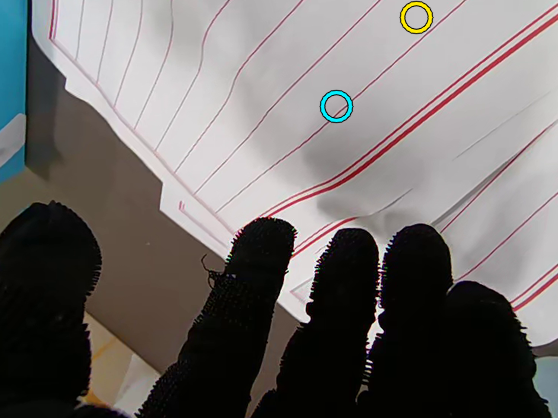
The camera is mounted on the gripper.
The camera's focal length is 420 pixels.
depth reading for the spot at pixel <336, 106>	15.5 cm
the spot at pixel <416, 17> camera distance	12.3 cm
